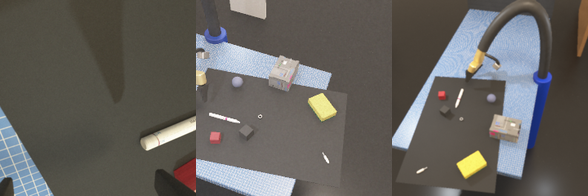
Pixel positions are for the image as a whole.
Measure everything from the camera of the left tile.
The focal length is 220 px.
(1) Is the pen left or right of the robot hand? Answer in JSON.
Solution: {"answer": "right"}
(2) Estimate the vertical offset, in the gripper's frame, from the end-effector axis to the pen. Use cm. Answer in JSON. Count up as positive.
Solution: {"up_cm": 1.5}
